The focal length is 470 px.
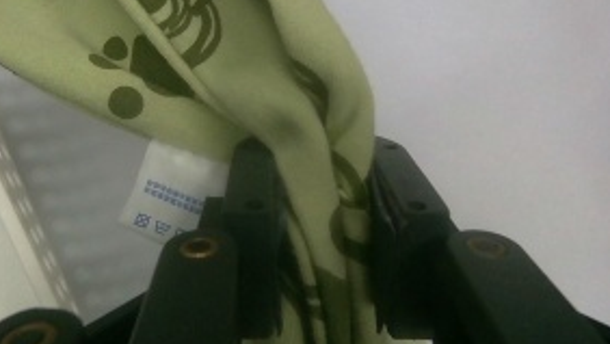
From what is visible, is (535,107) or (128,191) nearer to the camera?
(128,191)

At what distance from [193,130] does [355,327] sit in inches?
2.23

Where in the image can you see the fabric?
(245, 48)

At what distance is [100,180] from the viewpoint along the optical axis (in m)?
0.242

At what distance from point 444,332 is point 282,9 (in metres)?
0.061

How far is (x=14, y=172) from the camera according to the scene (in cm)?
21.5

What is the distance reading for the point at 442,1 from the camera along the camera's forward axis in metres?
0.317

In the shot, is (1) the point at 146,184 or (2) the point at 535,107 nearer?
(1) the point at 146,184

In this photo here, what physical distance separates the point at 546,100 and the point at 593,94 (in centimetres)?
4.7

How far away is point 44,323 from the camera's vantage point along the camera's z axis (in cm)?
5.9

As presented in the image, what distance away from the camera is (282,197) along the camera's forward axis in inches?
3.59

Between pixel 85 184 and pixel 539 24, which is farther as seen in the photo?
pixel 539 24

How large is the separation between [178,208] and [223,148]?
2.0cm

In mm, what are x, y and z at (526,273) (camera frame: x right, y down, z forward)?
(31, 14, 69)

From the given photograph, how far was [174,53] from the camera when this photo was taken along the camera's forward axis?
0.303 feet

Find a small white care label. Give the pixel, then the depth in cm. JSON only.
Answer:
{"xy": [169, 200], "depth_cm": 11.7}

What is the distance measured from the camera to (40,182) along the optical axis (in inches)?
9.09

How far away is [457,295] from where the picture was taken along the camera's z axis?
6.9 centimetres

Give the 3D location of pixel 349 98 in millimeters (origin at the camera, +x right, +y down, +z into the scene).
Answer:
(8, -14, 87)
